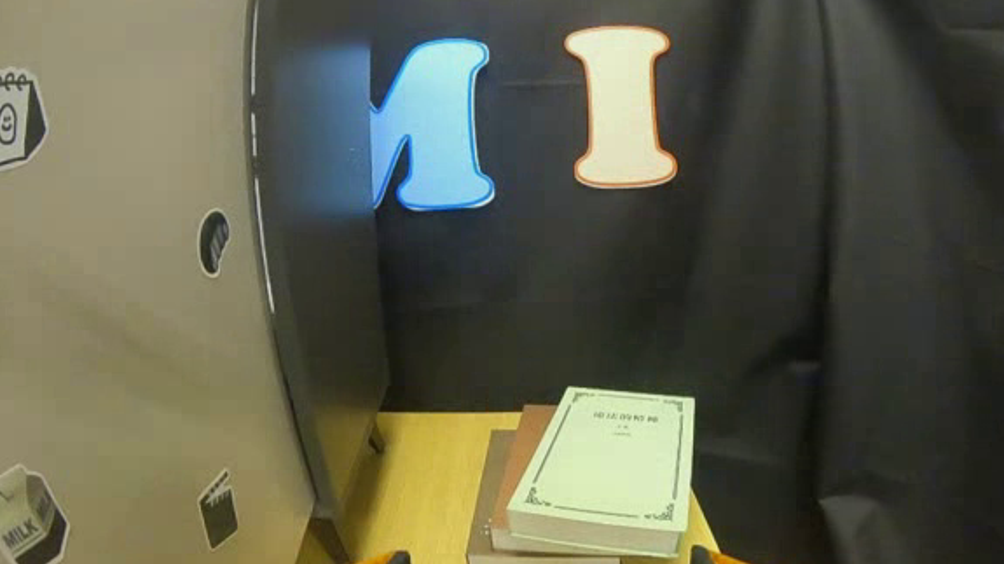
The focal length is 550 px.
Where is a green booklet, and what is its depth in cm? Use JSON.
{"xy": [603, 493], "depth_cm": 50.4}
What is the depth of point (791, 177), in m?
0.735
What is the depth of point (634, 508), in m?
0.480
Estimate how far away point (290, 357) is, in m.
0.373
